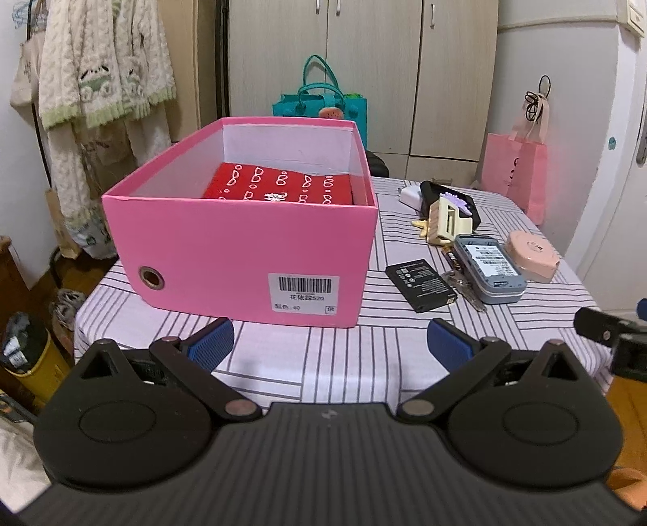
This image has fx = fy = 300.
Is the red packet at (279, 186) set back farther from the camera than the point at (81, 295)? No.
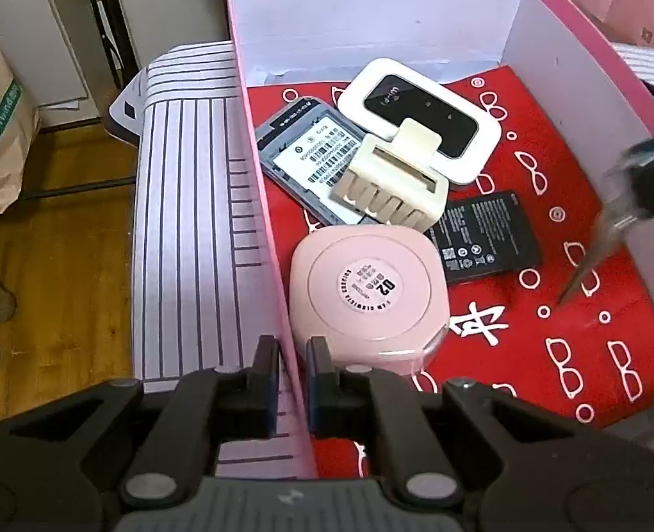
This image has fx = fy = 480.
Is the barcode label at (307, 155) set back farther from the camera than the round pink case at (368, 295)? Yes.
